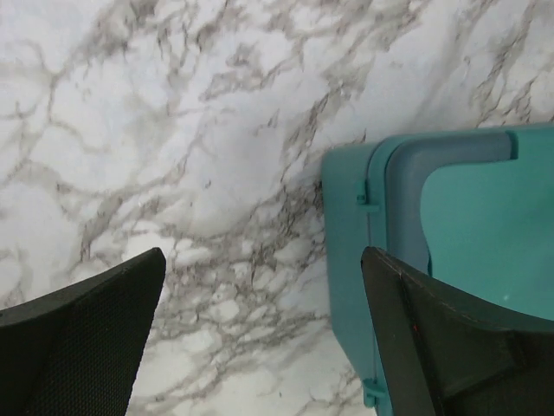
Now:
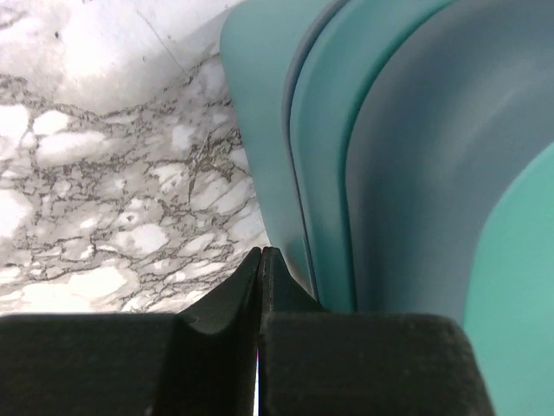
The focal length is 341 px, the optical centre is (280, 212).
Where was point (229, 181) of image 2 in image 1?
[274, 270]
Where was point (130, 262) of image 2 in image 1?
[217, 326]
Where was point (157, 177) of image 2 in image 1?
[233, 270]
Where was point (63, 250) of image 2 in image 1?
[181, 317]
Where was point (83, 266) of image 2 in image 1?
[190, 329]
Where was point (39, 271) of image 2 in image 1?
[166, 332]
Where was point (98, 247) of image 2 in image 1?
[199, 316]
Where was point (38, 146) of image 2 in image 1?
[176, 256]
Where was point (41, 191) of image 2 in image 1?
[174, 281]
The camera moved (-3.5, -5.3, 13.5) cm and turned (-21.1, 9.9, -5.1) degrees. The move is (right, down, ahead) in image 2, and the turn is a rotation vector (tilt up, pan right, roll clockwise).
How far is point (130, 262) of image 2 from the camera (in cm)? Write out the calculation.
Match in image 1: (217, 326)
Lens distortion: small
With the camera's turn undone = (217, 326) rotated by (21.1, -9.9, 5.1) degrees = (153, 190)
Parallax in y = 190 - 262 = -72 px
Pixels from centre = 190 - 212 = -22 px
Depth = (focal length * move down - pixels from centre * move ahead) / parallax = (341 * (-5.3) - (-22) * 13.5) / (-72) = (-1807.3 - (-297)) / (-72) = -1510.3 / (-72) = 21.0 cm
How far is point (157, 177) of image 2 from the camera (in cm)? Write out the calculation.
Match in image 1: (233, 270)
Lens distortion: small
With the camera's turn undone = (233, 270) rotated by (21.1, -9.9, 5.1) degrees = (170, 135)
Parallax in y = 135 - 177 = -42 px
Pixels from centre = 135 - 212 = -77 px
Depth = (focal length * move down - pixels from centre * move ahead) / parallax = (341 * (-5.3) - (-77) * 13.5) / (-42) = (-1807.3 - (-1039.5)) / (-42) = -767.8 / (-42) = 18.3 cm
